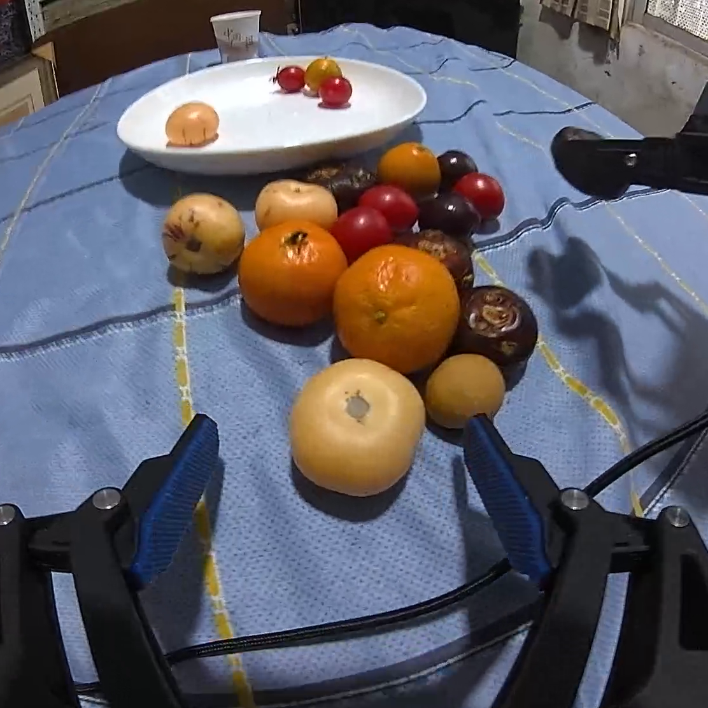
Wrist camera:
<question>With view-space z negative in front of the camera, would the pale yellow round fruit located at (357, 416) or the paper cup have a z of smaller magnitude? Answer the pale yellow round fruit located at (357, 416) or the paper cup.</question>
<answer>The pale yellow round fruit.</answer>
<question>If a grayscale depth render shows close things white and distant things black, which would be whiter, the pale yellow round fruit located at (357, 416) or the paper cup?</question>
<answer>The pale yellow round fruit.</answer>
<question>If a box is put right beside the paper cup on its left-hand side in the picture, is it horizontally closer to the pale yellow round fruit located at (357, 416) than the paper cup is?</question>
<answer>No.</answer>
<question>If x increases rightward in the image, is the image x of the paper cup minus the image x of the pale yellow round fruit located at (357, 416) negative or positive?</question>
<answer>Negative.</answer>
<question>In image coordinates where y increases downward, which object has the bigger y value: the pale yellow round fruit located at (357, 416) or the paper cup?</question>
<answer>The pale yellow round fruit.</answer>
